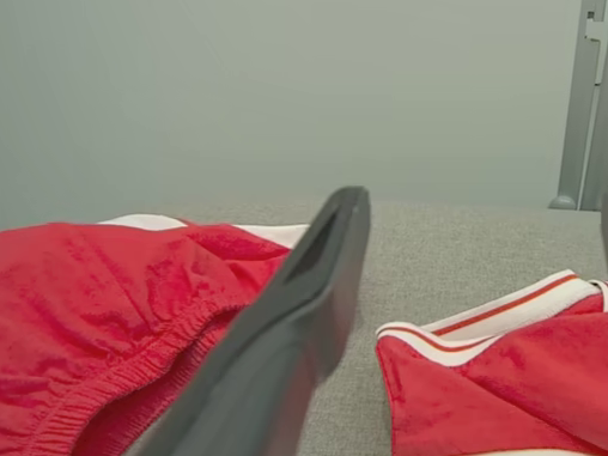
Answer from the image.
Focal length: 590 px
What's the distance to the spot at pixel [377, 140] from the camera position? Around 0.830 metres.
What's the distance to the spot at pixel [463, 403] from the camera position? Around 0.254 metres.
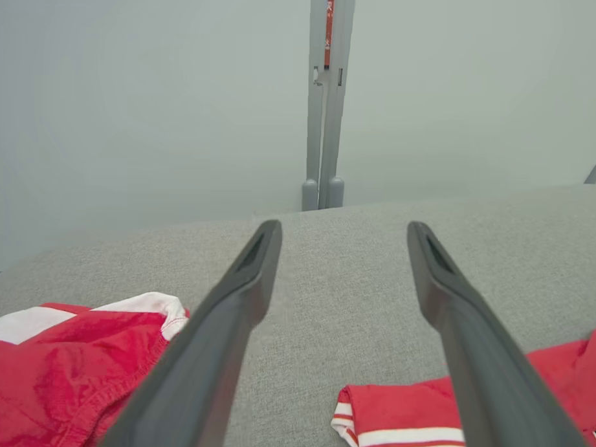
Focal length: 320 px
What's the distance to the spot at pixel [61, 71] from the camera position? Around 0.560 metres.
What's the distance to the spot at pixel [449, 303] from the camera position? Around 0.073 metres.
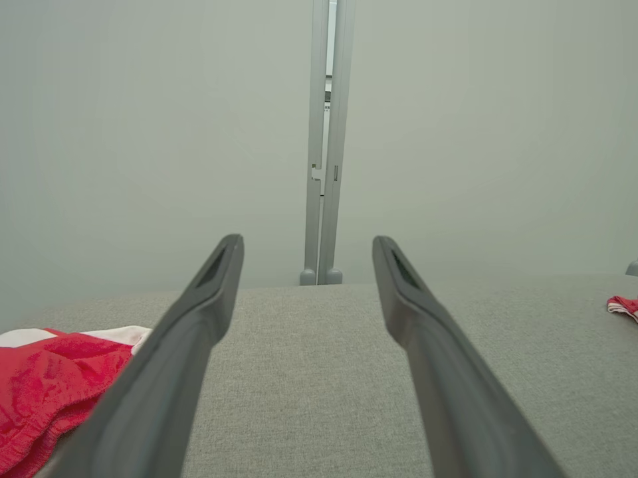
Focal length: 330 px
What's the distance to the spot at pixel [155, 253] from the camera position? Around 0.741 metres.
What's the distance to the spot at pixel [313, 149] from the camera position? Around 0.724 metres.
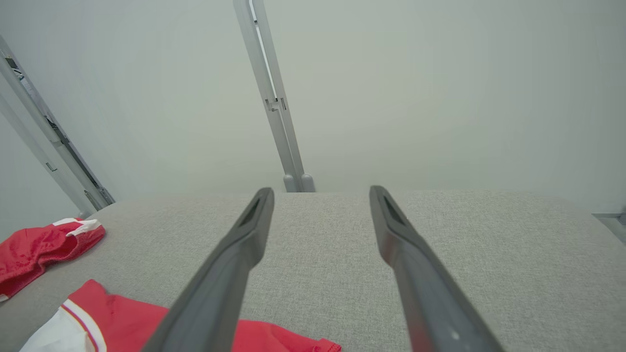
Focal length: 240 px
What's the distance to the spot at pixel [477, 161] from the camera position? Around 0.667 metres.
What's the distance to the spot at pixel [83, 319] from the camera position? Around 0.305 metres.
